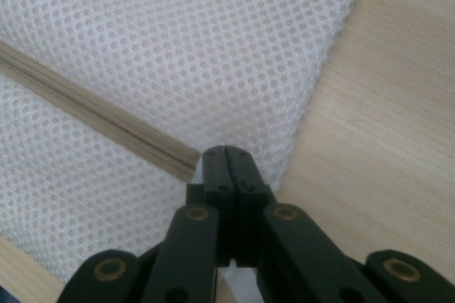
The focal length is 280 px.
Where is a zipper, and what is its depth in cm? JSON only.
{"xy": [120, 126], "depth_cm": 13.8}
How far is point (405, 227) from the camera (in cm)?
11.5
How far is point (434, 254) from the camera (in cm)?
11.5
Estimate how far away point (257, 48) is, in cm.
12.7
